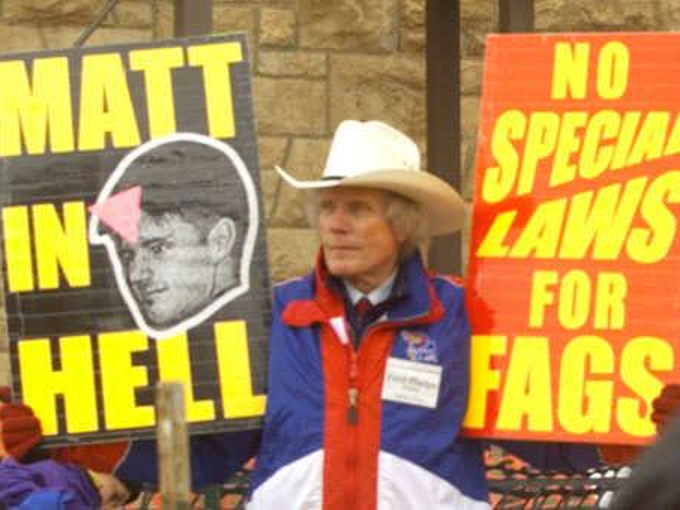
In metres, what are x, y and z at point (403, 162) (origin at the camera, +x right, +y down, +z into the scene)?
(0.13, -0.20, 8.38)

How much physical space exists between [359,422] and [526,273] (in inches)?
33.6

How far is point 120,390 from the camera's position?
26.0 ft

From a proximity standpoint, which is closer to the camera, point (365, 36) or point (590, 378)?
point (590, 378)

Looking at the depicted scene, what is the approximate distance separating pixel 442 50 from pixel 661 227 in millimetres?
5043

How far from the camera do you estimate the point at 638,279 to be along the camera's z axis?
8.17 meters

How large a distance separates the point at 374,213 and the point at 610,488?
5.22ft

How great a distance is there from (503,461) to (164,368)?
2119mm

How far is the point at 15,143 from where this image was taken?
806 cm

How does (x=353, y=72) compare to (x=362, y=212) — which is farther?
(x=353, y=72)

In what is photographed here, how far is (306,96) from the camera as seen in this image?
15414mm

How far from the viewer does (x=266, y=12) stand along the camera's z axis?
1532cm

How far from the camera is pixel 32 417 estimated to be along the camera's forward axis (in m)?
7.73

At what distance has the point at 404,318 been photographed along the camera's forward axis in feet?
25.3

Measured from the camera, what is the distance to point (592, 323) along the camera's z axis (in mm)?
8225

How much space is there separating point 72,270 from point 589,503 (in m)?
1.84

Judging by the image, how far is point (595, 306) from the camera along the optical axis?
323 inches

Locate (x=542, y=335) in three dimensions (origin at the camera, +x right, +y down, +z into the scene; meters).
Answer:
(0.42, 0.17, 8.23)

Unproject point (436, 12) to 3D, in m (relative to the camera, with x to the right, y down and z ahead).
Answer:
(0.32, -0.82, 13.32)

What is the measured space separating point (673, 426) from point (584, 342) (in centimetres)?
598

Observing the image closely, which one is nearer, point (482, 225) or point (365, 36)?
point (482, 225)
